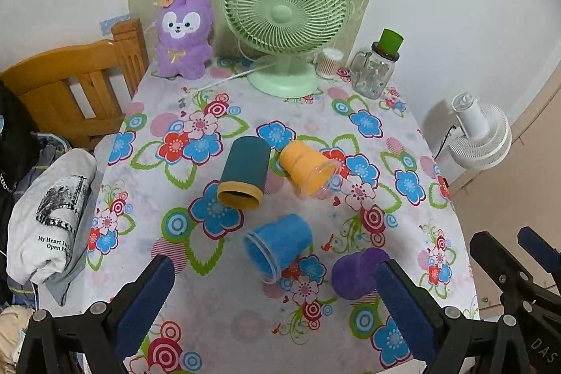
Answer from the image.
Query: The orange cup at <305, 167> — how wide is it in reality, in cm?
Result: It measures about 6 cm.
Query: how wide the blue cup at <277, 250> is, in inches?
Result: Roughly 2 in.
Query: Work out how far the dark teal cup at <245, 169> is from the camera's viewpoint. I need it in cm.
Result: Estimated at 34 cm.
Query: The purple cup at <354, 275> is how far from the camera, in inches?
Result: 11 in.
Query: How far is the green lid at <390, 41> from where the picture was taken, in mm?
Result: About 433 mm from the camera.
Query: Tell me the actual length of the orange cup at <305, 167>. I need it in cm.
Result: 10 cm or so.
